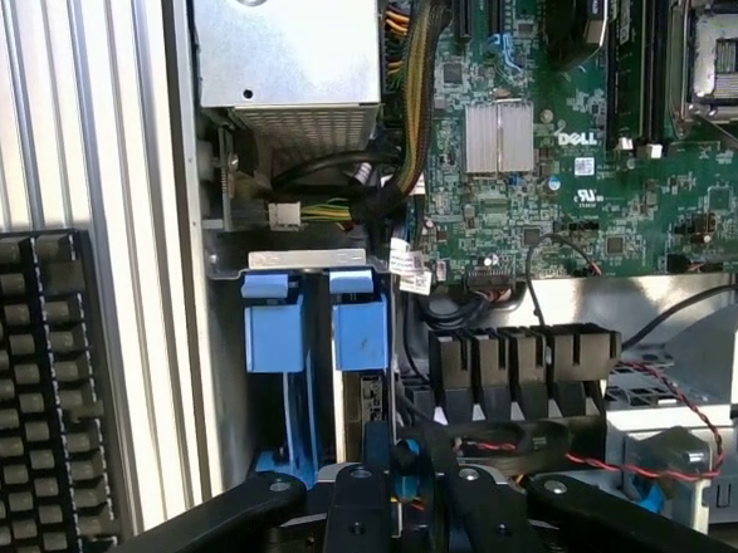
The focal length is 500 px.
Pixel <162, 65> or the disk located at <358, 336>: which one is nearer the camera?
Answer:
the disk located at <358, 336>
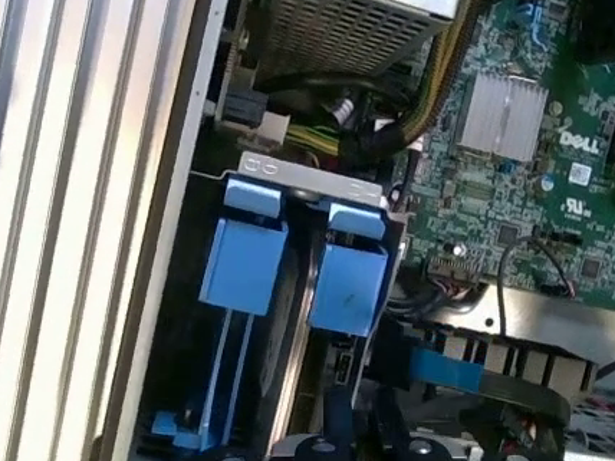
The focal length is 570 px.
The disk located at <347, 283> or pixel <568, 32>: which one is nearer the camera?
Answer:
the disk located at <347, 283>
